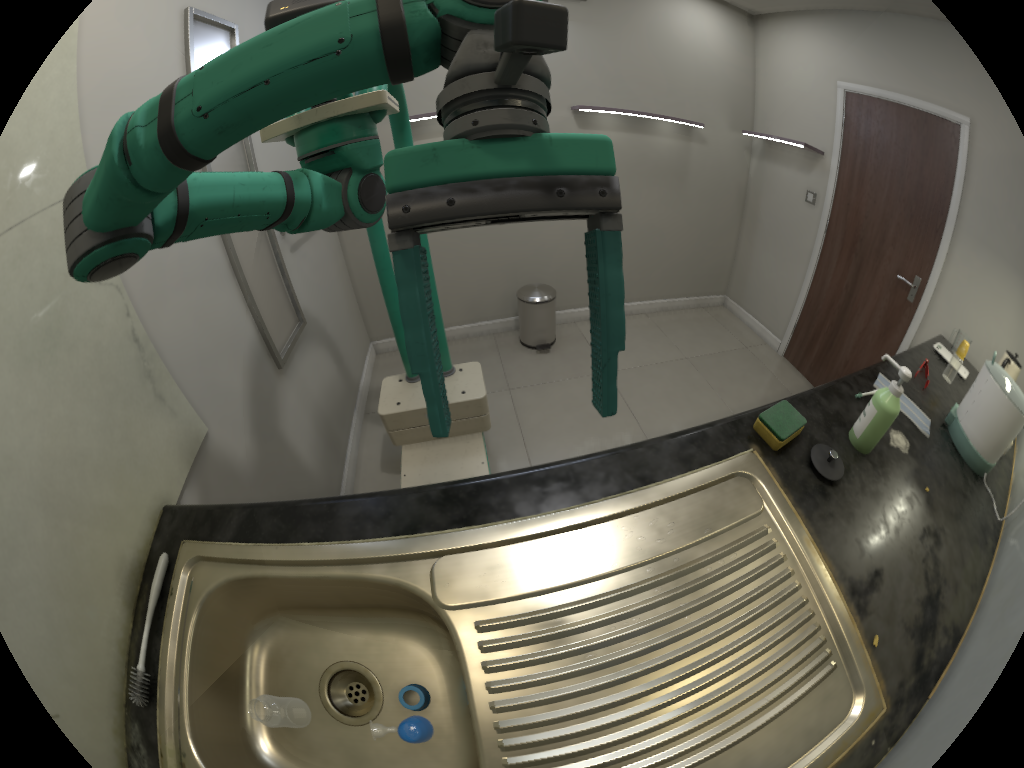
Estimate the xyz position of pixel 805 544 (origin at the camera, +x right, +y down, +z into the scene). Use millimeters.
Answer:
(411, 225, 317)

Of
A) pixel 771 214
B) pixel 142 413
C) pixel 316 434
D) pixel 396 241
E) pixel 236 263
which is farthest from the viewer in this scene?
pixel 771 214

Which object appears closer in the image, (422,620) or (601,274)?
(601,274)

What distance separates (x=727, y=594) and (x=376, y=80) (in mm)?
593

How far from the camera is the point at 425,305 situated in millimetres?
188

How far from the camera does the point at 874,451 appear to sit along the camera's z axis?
1.298ft

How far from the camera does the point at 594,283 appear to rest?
199 millimetres

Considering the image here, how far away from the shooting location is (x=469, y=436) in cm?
141.6

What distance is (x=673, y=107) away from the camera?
1.521 m

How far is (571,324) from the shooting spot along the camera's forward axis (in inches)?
96.28

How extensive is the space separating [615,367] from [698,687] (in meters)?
0.365

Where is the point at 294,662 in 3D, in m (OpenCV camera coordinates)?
(-0.365, 0.467, 0.355)

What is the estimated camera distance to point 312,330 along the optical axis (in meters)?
1.340

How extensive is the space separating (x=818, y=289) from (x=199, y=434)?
304.6cm

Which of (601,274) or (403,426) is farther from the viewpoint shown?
(403,426)

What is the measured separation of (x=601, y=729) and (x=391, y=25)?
0.585 m

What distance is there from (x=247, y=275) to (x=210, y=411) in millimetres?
488

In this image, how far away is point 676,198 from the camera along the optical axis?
77.13 inches

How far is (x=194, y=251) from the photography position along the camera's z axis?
0.570 meters

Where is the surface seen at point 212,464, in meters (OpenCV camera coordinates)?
(-0.736, 0.198, 0.599)

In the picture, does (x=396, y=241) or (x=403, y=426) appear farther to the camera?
(x=403, y=426)

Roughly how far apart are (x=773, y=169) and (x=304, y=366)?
3.118 meters

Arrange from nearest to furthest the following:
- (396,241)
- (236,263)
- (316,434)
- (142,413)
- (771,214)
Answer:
(396,241)
(142,413)
(236,263)
(316,434)
(771,214)
